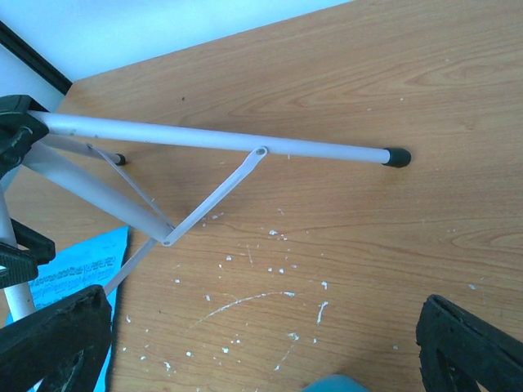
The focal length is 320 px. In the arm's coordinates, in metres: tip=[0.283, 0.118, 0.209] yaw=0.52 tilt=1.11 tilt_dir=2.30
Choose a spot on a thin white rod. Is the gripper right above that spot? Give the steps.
Thin white rod: at (62, 124)
Where the gripper would land: (366, 365)
Offset right in the picture ≈ -0.127 m
Offset up in the picture ≈ 0.116 m
Picture right, in the arm's axes = (cos(yaw), sin(yaw)) = (cos(0.52), sin(0.52)) = (0.868, 0.497)
Picture up, in the arm's axes = (-sin(yaw), cos(yaw)) = (-0.497, 0.868)
Move = offset right · picture right + offset up · picture up = -0.127 · (0.868, 0.497) + 0.116 · (-0.497, 0.868) = (-0.168, 0.038) m
Goal = tip + move = (0.283, 0.118) + (-0.168, 0.038) = (0.115, 0.156) m
Distance to move = √((-0.168)² + 0.038²) = 0.172 m
Lined up (within 0.02 m)? 0.172 ≥ 0.02, so no
